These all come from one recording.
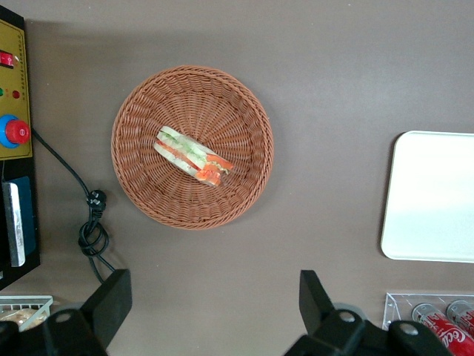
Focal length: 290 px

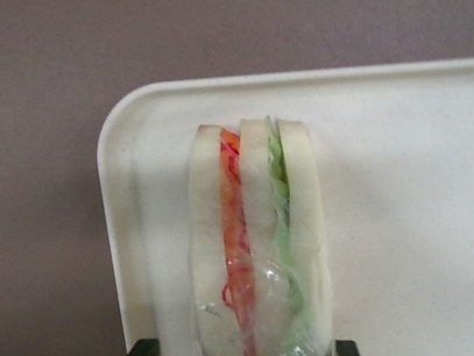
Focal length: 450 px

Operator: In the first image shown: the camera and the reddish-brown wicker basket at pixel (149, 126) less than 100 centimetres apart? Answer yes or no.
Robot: yes
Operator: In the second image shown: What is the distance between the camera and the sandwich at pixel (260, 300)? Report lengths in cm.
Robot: The sandwich at pixel (260, 300) sits 14.8 centimetres from the camera.
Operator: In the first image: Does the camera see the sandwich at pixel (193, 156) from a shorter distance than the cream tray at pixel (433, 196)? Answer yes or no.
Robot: yes
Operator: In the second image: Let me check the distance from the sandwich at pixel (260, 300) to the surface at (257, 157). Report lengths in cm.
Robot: A string stretched from the sandwich at pixel (260, 300) to the surface at (257, 157) would measure 4.9 centimetres.
